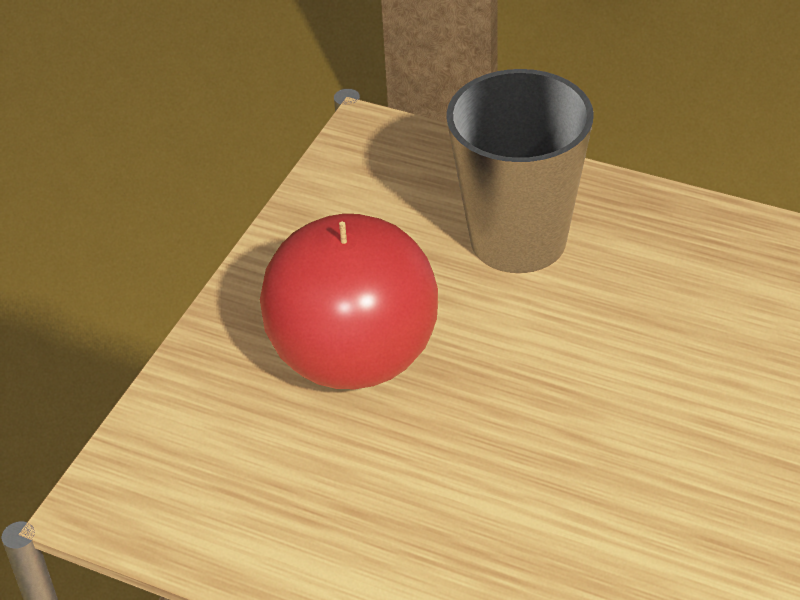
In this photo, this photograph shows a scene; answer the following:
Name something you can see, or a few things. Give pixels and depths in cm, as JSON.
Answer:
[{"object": "cup", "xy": [524, 190], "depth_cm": 72.4}]

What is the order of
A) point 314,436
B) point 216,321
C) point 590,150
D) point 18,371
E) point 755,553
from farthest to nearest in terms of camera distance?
point 590,150, point 18,371, point 216,321, point 314,436, point 755,553

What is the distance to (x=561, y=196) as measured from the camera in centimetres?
73.6

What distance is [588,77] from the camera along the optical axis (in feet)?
9.172

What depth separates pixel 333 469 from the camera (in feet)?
2.274

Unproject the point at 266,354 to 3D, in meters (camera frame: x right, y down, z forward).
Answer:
(-0.060, 0.025, 0.741)

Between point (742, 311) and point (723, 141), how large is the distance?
1.969 metres

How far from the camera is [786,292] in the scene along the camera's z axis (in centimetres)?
75.4

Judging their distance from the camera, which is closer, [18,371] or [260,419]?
[260,419]

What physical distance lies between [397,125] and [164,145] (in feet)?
6.281

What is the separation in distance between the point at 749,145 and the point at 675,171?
13.8 cm

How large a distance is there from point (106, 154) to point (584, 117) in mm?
2059

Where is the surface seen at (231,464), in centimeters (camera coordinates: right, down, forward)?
(-7.1, 7.0, 69.8)

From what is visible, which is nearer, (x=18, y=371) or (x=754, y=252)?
(x=754, y=252)

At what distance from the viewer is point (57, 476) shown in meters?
2.236

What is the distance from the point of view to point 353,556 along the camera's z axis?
0.662 metres

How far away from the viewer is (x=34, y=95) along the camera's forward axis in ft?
9.276

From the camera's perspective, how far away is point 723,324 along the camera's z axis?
0.742 m
